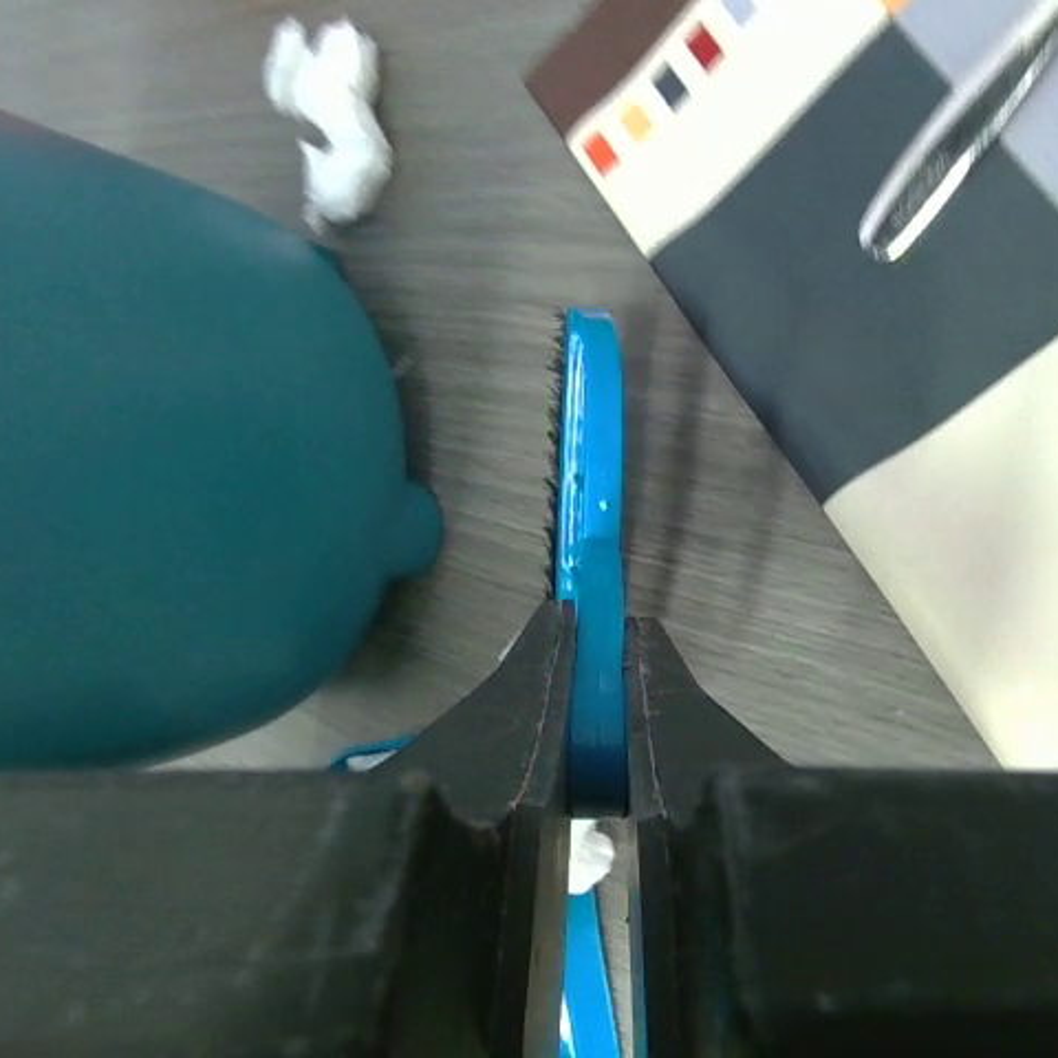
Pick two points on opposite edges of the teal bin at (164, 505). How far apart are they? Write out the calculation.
True size ~ 17.0 cm
Opposite edges: (174, 179), (174, 752)
Size in the image = 752 - 179 = 573 px
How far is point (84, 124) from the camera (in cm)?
45.9
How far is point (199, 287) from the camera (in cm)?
23.3
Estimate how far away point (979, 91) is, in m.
0.202
